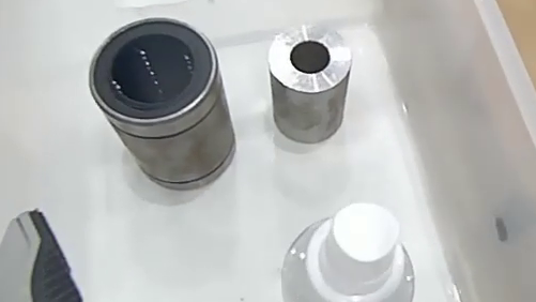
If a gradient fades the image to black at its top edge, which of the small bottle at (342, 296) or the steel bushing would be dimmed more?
the steel bushing
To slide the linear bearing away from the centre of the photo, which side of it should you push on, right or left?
right
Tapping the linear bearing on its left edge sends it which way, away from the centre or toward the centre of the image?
toward the centre
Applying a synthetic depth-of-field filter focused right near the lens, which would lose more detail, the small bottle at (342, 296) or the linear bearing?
the linear bearing
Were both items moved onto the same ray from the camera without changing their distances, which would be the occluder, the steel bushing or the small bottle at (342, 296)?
the small bottle
